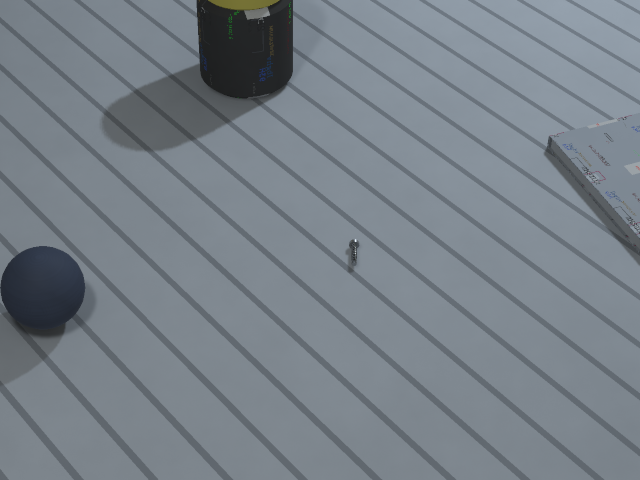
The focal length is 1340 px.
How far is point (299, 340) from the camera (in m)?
0.92
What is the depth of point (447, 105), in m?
1.13
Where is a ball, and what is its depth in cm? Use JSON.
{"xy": [42, 287], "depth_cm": 88.8}
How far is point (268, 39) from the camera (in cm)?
109.1
